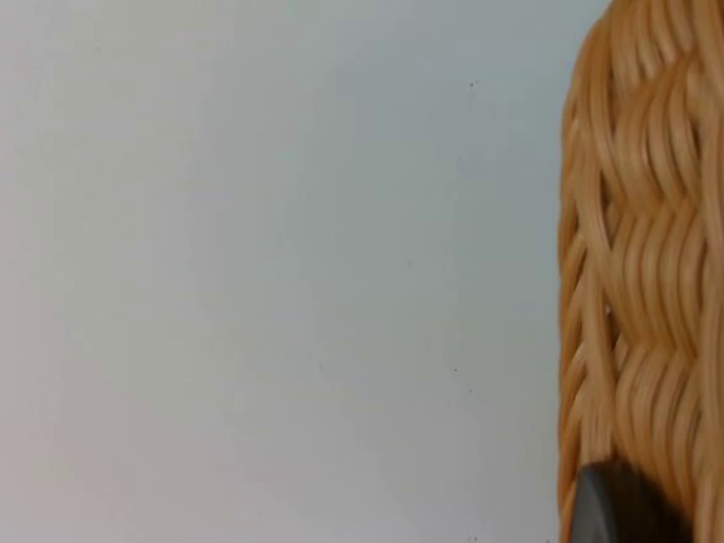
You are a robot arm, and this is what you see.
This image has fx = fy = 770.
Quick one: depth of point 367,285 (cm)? about 28.9 cm
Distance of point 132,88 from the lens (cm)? about 27.0 cm
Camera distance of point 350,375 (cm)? about 28.0 cm
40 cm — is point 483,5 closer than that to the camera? yes
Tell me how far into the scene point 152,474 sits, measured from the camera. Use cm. about 24.8 cm
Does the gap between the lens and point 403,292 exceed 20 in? no
